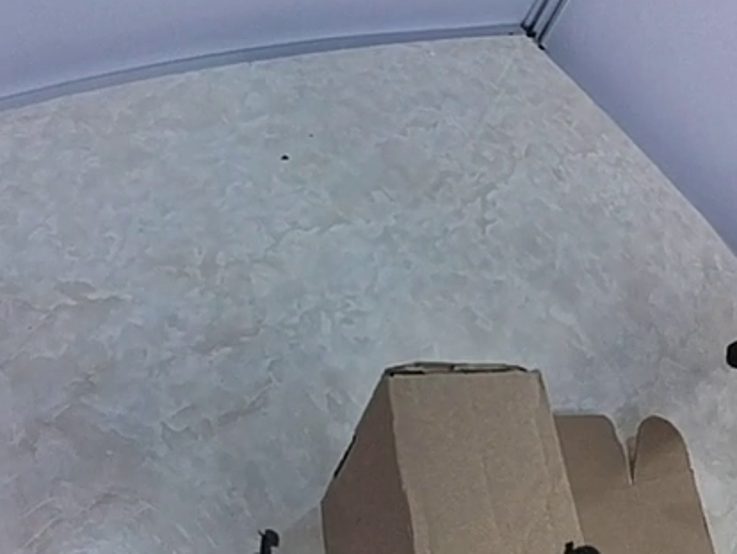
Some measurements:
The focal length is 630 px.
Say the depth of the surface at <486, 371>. Roughly 22.9 centimetres from the viewpoint.
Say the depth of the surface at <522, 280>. Roughly 52.9 centimetres from the viewpoint.
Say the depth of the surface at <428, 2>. Roughly 72.8 centimetres from the viewpoint.
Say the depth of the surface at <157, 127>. Roughly 50.9 centimetres from the viewpoint.
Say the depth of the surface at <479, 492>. Roughly 20.2 centimetres from the viewpoint.
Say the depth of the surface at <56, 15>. Roughly 47.0 centimetres from the viewpoint.
